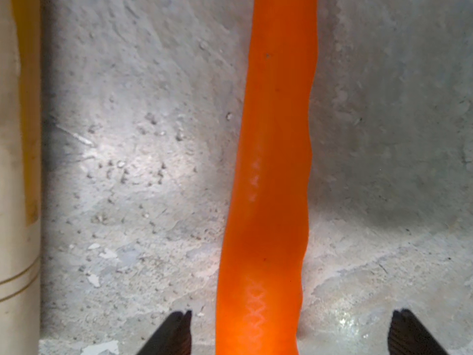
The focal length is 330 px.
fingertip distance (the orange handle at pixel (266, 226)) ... 3cm.
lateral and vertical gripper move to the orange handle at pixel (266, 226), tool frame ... Left by 1cm, up by 3cm.
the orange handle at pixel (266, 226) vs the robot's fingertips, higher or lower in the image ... Higher.
